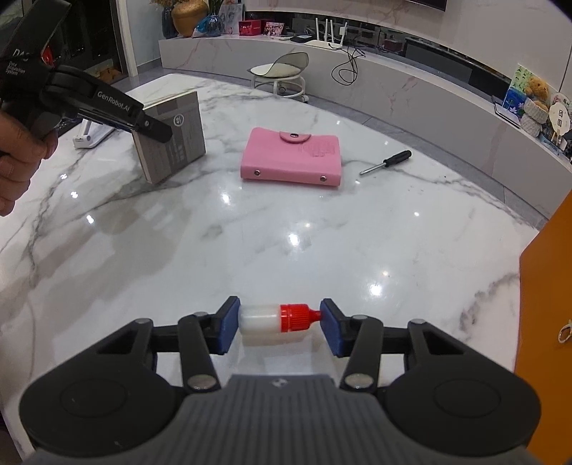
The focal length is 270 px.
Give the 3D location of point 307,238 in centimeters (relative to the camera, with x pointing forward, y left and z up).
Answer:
(22.6, -2.2, 0.3)

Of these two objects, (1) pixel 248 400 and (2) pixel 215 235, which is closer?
(1) pixel 248 400

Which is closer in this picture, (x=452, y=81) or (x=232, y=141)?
(x=232, y=141)

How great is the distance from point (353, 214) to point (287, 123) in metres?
0.19

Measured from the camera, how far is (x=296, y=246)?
0.720 feet

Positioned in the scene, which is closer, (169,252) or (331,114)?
(169,252)

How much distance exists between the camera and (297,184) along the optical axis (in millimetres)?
267

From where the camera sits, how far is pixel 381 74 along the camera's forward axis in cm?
104.5

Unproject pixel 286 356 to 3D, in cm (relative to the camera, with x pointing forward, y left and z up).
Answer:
(16.5, -0.3, -7.5)

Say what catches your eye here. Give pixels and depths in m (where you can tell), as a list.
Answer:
- red cap (295, 318): 0.127 m
- small black-handled screwdriver (386, 161): 0.290 m
- pink snap wallet (291, 157): 0.265 m
- orange container (547, 321)

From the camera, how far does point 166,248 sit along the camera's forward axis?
0.22 m

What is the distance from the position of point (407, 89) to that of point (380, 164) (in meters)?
1.07

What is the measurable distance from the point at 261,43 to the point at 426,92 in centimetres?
99.7

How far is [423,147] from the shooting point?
1085 millimetres

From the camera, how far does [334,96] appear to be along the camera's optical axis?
1.29m

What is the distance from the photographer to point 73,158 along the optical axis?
12.59 inches

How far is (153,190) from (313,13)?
1.67 m

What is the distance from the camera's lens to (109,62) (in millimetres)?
1998
